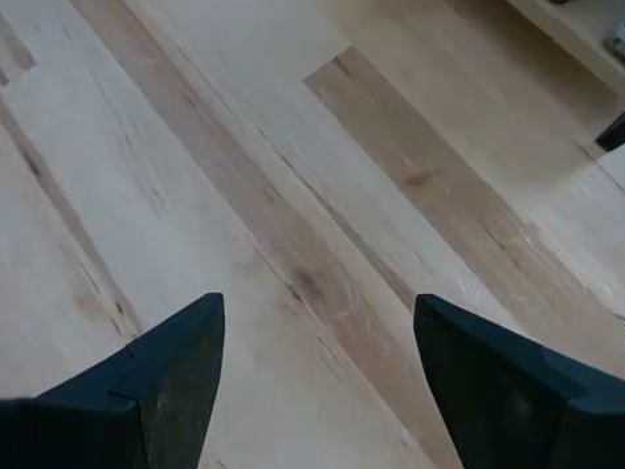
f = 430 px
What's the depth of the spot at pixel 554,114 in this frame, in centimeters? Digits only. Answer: 28.0
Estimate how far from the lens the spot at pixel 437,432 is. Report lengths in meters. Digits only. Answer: 0.234
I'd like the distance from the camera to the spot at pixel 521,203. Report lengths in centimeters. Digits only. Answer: 26.6
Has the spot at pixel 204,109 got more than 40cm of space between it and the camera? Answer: nope
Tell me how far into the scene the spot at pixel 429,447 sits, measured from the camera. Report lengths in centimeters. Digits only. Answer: 23.3
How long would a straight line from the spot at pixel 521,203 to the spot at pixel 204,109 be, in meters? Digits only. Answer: 0.205
